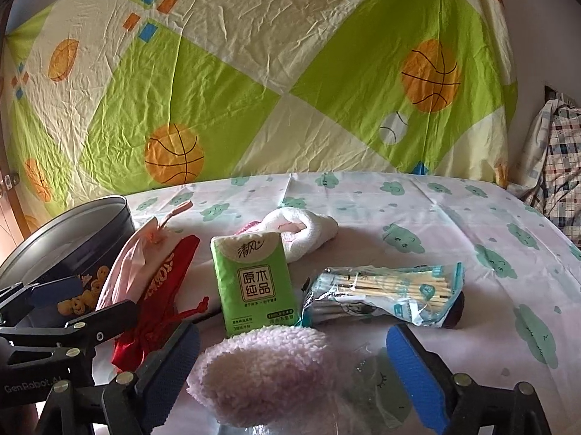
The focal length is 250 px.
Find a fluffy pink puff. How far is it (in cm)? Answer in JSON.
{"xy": [258, 376], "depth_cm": 9.3}
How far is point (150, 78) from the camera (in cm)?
35.6
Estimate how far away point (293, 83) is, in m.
0.384
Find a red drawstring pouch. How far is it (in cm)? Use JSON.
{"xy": [157, 322], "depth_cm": 15.3}
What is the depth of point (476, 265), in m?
0.215
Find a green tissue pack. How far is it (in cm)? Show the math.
Pixel: (256, 292)
Endpoints: (218, 287), (288, 274)
Apparent size = √((288 − 218)² + (287 − 274)²) = 71 px
Physical size ≈ 4.8 cm
Distance = focal length × physical size ÷ apparent size = 250 × 4.8 ÷ 71 = 16.9 cm
